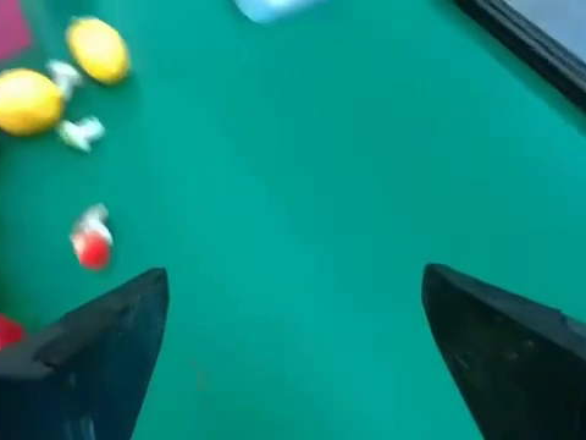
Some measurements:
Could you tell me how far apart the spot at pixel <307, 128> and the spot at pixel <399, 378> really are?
The spot at pixel <307, 128> and the spot at pixel <399, 378> sit about 0.249 m from each other.
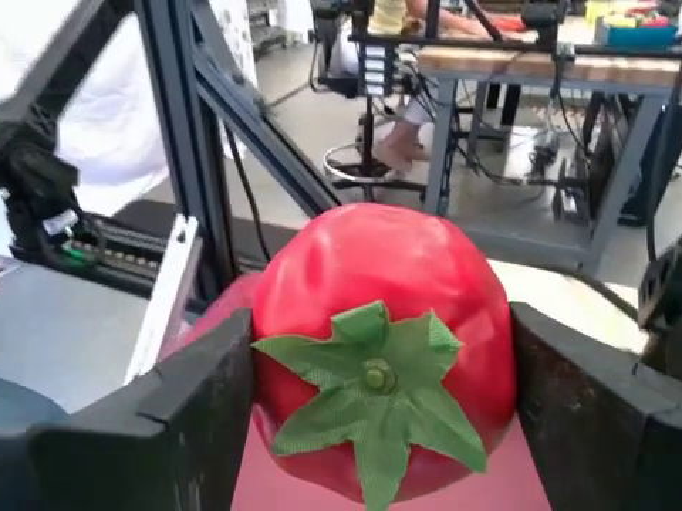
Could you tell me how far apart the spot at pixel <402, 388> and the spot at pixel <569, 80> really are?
The spot at pixel <402, 388> and the spot at pixel <569, 80> sit about 1.505 m from each other.
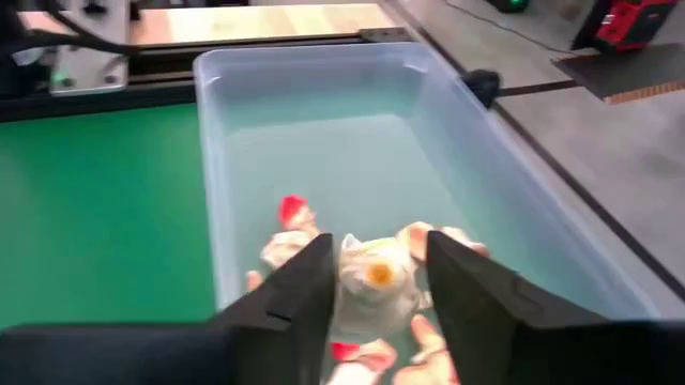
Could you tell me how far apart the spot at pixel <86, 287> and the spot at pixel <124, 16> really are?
The spot at pixel <86, 287> and the spot at pixel <124, 16> sit about 0.279 m from each other.
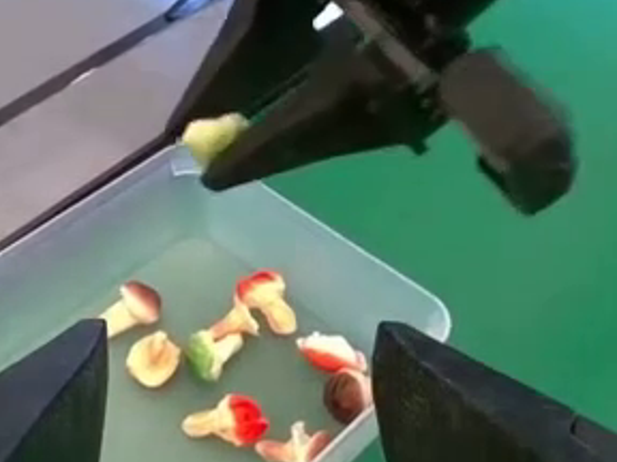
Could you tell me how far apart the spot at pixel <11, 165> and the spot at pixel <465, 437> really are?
The spot at pixel <11, 165> and the spot at pixel <465, 437> sit about 1.798 m from each other.
